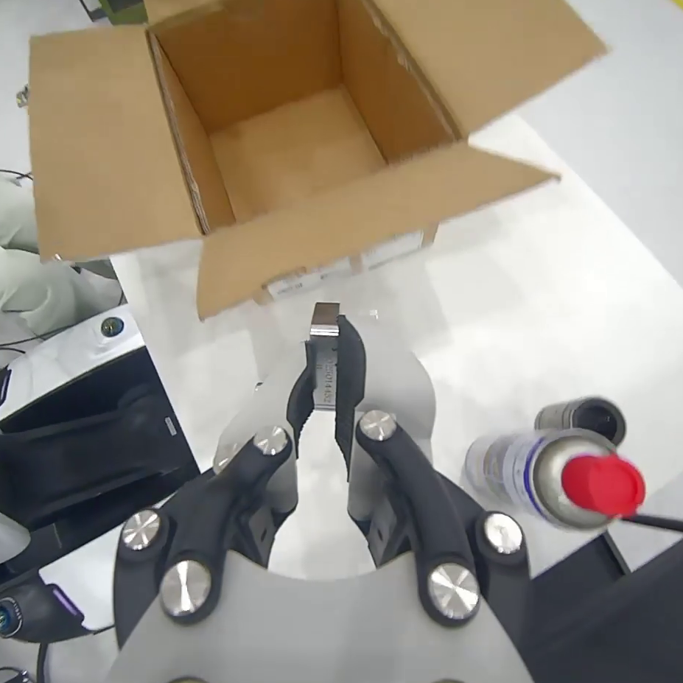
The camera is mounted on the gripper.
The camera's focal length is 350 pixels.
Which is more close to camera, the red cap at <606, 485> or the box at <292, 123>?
red cap
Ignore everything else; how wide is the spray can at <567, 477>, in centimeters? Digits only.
6.2
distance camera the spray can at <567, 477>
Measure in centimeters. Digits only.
20.6
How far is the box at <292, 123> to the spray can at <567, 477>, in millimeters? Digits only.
540
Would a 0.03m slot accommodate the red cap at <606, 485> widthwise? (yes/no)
No
